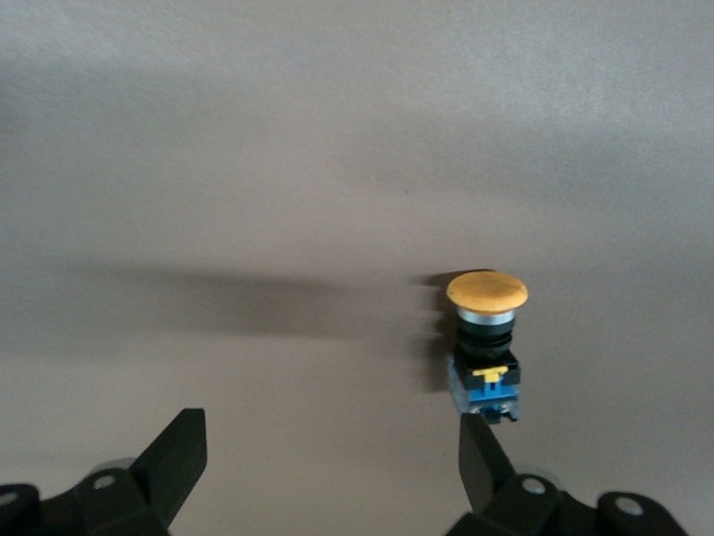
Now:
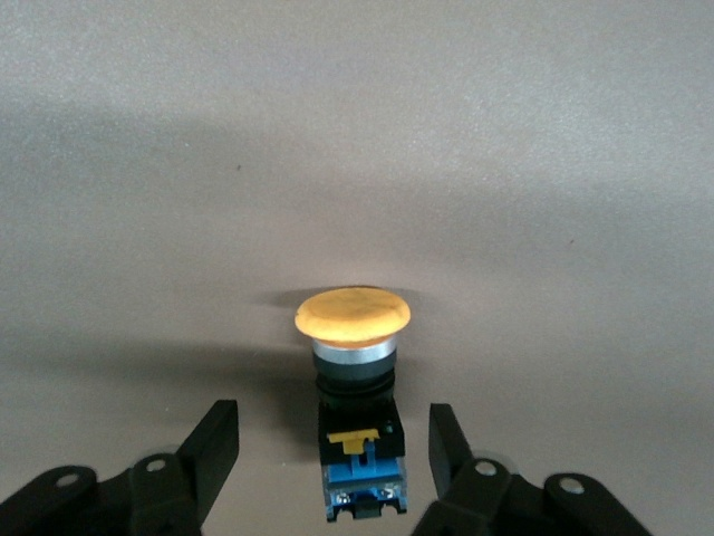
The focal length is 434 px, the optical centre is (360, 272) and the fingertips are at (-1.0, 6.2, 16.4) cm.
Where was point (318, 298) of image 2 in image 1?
[461, 280]
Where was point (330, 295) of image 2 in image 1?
[470, 277]
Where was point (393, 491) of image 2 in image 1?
[508, 407]
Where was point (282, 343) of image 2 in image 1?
[429, 309]
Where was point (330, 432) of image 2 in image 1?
[473, 368]
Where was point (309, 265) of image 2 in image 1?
[450, 256]
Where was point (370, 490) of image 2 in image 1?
[493, 406]
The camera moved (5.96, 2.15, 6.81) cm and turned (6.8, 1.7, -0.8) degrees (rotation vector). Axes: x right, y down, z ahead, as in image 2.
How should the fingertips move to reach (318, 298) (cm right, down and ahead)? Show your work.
Match in image 1: (461, 280)
Lens distortion: small
With the camera's turn undone = (461, 280) rotated by (-6.8, -1.7, 0.8) degrees = (448, 333)
Disparity in x = 448 - 318 = 130 px
Pixels from centre = 448 - 360 = 88 px
Depth = (focal length · move right - pixels from centre · move ahead) / disparity = (434 · 5.96 - 88 · 6.81) / 130 = (2586.64 - 599.28) / 130 = 1987.36 / 130 = 15.3 cm
Right of the camera = (x - centre x) · depth / focal length = (318 - 360) · 15.3 / 434 = -1.5 cm
Down from the camera = (y - centre y) · depth / focal length = (298 - 272) · 15.3 / 434 = 0.9 cm
Offset = (right, down, depth) - fingertips = (-1.5, 0.9, 15.3) - (-1.0, 6.2, 16.4) = (-0.5, -5.3, -1.1) cm
Between the fingers? no
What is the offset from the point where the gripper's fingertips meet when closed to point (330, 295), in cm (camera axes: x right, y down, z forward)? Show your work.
Match in image 1: (470, 277)
Lens distortion: small
With the camera's turn undone = (470, 277) rotated by (-6.8, -1.7, 0.8) degrees = (457, 330)
Disparity in x = 457 - 330 = 127 px
Pixels from centre = 457 - 360 = 97 px
Depth = (focal length · move right - pixels from centre · move ahead) / disparity = (434 · 5.96 - 97 · 6.81) / 127 = (2586.64 - 660.57) / 127 = 1926.07 / 127 = 15.2 cm
Right of the camera = (x - centre x) · depth / focal length = (330 - 360) · 15.2 / 434 = -1.1 cm
Down from the camera = (y - centre y) · depth / focal length = (295 - 272) · 15.2 / 434 = 0.8 cm
Offset = (right, down, depth) - fingertips = (-1.1, 0.8, 15.2) - (-1.0, 6.2, 16.4) = (-0.1, -5.4, -1.2) cm
Between the fingers? no
